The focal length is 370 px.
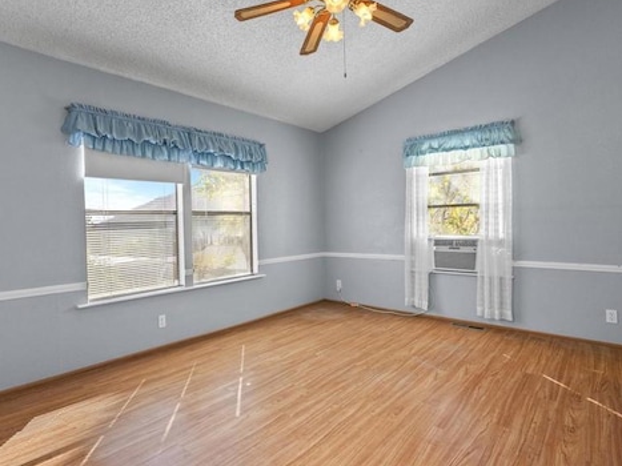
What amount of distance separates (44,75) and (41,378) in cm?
246

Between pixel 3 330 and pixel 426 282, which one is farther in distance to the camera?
pixel 426 282

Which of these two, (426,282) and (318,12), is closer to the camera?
(318,12)

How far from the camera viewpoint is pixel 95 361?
3176 mm

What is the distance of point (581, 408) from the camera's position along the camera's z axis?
272cm

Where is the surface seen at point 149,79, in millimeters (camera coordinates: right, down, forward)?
(-1596, -1519, 3491)

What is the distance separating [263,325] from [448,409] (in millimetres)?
2515

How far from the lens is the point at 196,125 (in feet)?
13.1

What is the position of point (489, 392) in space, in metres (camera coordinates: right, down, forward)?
(1.30, 1.17, 2.94)

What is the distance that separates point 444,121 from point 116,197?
12.8ft

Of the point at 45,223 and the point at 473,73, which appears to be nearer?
the point at 45,223

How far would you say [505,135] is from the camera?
14.0ft

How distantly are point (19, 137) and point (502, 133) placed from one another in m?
4.67

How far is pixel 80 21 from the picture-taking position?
2590mm

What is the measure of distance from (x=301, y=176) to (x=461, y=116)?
221 centimetres

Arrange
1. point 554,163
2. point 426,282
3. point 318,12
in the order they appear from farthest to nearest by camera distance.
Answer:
point 426,282 > point 554,163 > point 318,12

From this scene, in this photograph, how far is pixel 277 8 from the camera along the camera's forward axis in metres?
2.26

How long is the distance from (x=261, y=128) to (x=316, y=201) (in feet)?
4.86

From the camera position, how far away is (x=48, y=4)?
2375 mm

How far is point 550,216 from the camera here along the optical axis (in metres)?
4.18

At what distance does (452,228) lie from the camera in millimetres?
4783

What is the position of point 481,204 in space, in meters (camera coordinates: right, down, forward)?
(1.93, -0.34, 4.49)

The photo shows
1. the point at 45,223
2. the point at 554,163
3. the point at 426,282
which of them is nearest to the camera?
the point at 45,223
